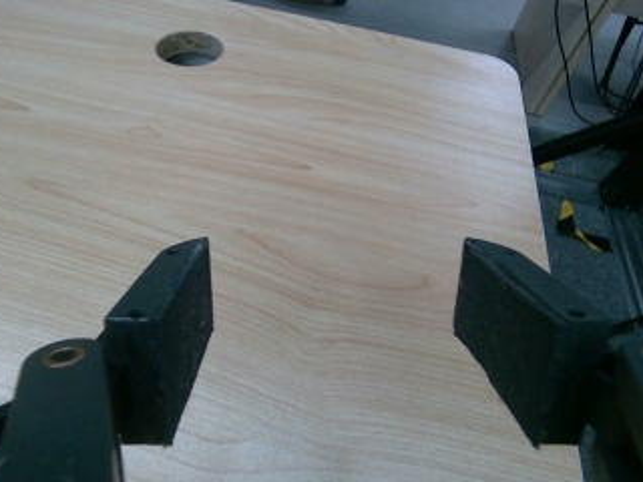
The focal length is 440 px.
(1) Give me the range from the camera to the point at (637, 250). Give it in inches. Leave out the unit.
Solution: 46.9
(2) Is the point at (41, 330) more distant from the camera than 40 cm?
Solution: No
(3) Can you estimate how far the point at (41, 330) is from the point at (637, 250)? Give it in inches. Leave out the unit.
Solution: 54.8
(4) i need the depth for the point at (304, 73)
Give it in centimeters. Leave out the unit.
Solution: 31.6
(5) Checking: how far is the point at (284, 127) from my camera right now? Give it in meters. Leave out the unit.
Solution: 0.276
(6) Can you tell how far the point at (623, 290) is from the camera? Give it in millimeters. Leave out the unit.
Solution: 1105
